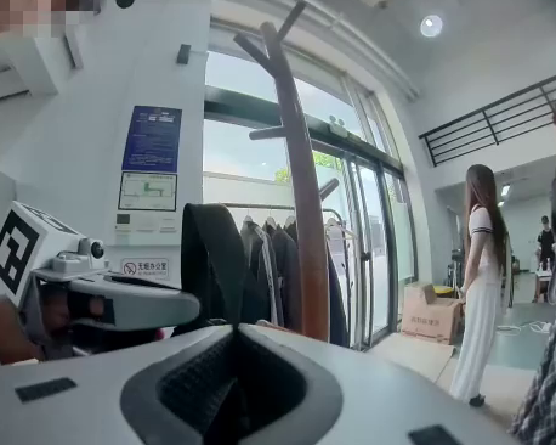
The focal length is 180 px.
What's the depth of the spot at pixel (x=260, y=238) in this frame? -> 33.2 in
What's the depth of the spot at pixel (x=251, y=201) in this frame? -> 58.3 in
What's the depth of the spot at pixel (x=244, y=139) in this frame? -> 62.4 in
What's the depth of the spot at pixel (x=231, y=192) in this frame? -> 55.0 in
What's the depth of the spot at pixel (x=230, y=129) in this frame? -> 60.0 in
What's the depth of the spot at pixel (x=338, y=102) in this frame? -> 109.0 in
